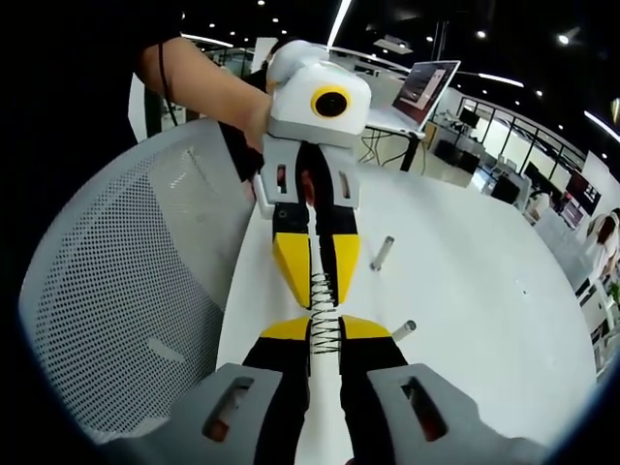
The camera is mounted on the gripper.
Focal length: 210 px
[request] How far is the spring located at (325, 291) from me, looking through this camera? [millimetres]
[reply] 130 millimeters
[request] Using depth, how far is the surface at (374, 114) from the spring located at (325, 291)? [millimetres]
[reply] 584 millimeters
[request] The surface at (374, 114) vs the surface at (219, 209): is the first one farther from the camera? Reply YES or NO.
[reply] YES
[request] Depth to the surface at (467, 119), please. [millimetres]
[reply] 3279 millimeters
